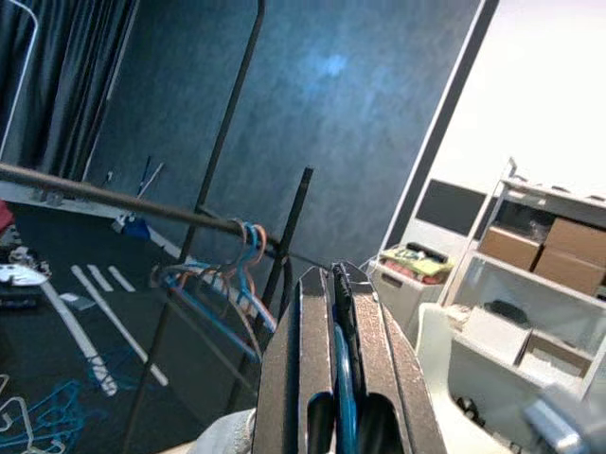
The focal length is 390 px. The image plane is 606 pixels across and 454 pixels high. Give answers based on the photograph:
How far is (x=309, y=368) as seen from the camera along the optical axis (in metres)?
0.070

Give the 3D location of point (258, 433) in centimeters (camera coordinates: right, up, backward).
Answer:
(-0.8, -3.5, -6.5)

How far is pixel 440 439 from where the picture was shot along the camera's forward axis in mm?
67

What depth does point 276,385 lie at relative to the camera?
7.0 cm

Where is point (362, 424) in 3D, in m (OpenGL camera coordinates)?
(0.009, -0.034, -0.066)

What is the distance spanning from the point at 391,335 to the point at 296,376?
0.071ft

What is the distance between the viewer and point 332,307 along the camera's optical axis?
0.092 m

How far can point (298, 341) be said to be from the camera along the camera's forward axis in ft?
0.248

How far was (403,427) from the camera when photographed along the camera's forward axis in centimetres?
6.5

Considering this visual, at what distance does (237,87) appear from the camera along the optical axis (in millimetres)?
949

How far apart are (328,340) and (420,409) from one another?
2.0 cm

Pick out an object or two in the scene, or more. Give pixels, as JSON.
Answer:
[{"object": "blue hanger", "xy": [339, 378]}]

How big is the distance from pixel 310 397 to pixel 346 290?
31 mm

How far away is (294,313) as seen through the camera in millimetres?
83
